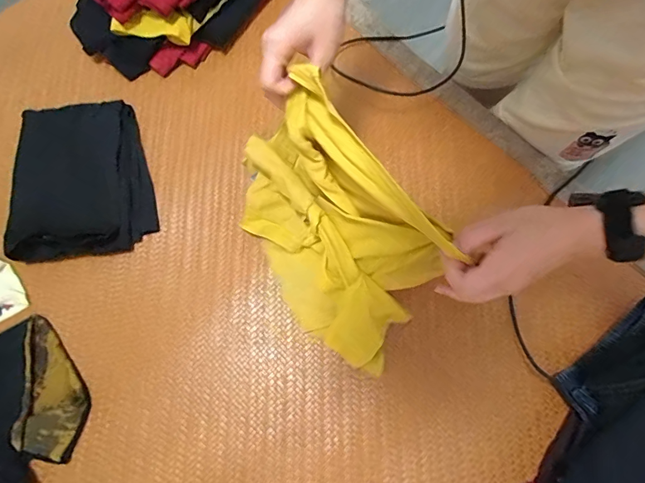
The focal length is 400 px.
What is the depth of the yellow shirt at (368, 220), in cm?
46.8
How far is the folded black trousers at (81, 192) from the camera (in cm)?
58.2
